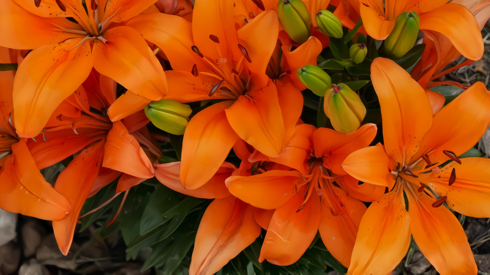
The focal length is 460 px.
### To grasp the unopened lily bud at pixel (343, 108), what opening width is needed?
Approximately 0.9 inches.

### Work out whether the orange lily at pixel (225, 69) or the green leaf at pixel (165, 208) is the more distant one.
The green leaf.

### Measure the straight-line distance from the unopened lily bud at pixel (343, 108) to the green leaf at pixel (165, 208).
Approximately 6.5 inches.

